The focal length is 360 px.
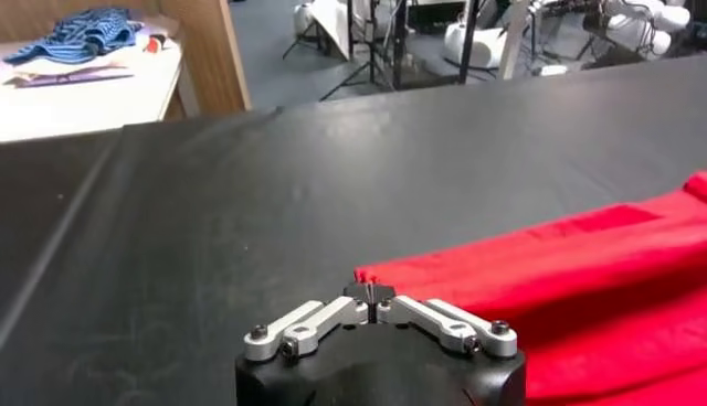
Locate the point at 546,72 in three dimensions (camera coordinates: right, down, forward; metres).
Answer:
(1.124, -0.773, 2.106)

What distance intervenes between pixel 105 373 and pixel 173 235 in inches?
5.48

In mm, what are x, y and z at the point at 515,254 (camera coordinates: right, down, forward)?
(140, 43, 314)

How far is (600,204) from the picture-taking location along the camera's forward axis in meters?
0.390

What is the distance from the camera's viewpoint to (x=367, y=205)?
395 mm

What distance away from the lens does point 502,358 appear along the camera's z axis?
0.158 metres

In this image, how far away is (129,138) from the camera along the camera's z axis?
1.688 ft

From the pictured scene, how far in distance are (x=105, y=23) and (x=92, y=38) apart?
0.192 feet

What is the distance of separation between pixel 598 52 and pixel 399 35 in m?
1.135

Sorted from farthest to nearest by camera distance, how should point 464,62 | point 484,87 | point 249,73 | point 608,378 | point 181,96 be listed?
1. point 249,73
2. point 464,62
3. point 181,96
4. point 484,87
5. point 608,378

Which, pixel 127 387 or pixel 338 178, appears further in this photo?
pixel 338 178

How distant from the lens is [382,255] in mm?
340

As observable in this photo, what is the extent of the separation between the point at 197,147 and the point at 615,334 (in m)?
0.494

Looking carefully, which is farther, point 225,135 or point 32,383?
point 225,135

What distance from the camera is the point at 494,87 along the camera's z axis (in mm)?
617

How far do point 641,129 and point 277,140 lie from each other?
20.15 inches

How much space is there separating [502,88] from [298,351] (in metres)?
0.596

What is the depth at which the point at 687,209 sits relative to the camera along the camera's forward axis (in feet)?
1.171

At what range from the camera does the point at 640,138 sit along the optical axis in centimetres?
49.1

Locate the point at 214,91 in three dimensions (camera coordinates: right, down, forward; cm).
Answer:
(-40.6, -33.2, 105.6)

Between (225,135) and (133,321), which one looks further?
(225,135)

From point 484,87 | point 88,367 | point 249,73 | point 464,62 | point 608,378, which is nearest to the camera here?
point 608,378

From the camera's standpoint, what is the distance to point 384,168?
447mm
